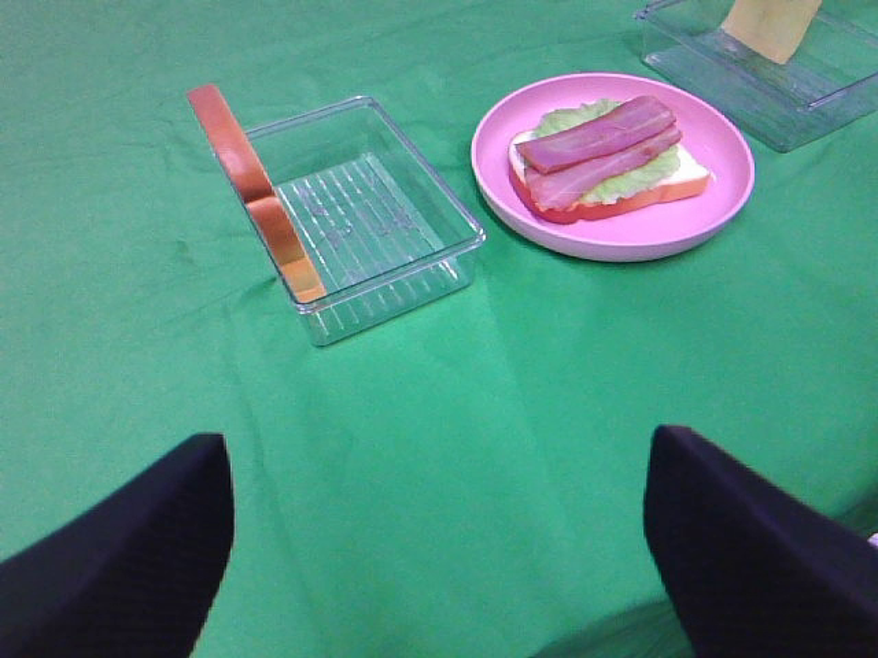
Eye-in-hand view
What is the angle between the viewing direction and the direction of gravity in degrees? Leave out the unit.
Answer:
38
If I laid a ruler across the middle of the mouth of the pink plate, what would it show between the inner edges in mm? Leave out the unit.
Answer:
188
